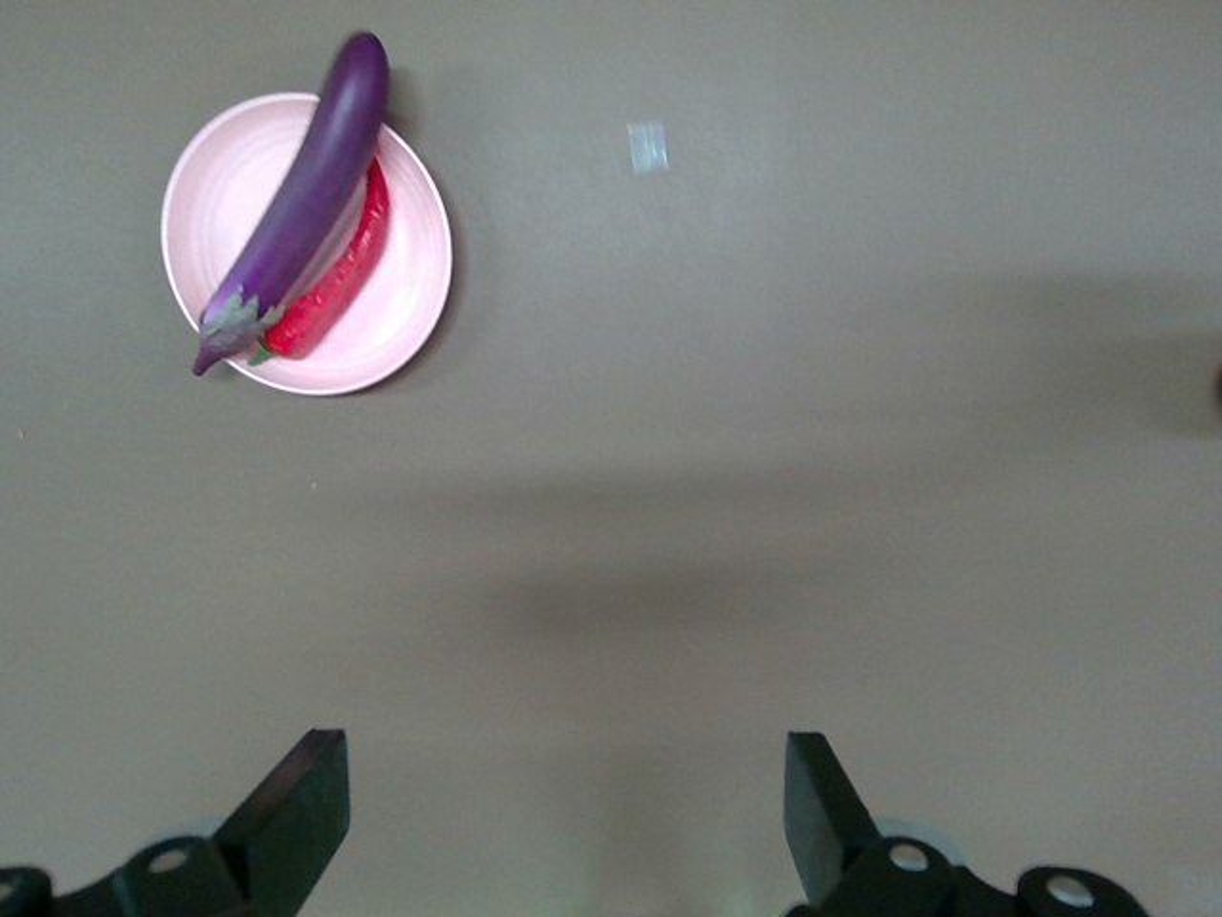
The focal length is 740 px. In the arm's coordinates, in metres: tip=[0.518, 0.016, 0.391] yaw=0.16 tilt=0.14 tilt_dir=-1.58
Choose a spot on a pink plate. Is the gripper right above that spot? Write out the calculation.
Pink plate: at (411, 191)
Where the gripper would land: (615, 430)
Gap right in the image ≈ -0.136 m
Gap up in the image ≈ 0.172 m
Image right, in the arm's axes = (cos(yaw), sin(yaw)) = (cos(0.16), sin(0.16)) = (0.987, 0.159)
Image up, in the arm's axes = (-sin(yaw), cos(yaw)) = (-0.159, 0.987)
Move = gap right × image right + gap up × image up = -0.136 × (0.987, 0.159) + 0.172 × (-0.159, 0.987) = (-0.162, 0.148) m
Goal = tip + move = (0.518, 0.016) + (-0.162, 0.148) = (0.356, 0.164) m
Distance to move = √((-0.162)² + 0.148²) = 0.219 m
Lined up (within 0.02 m)? 0.219 ≥ 0.02, so no
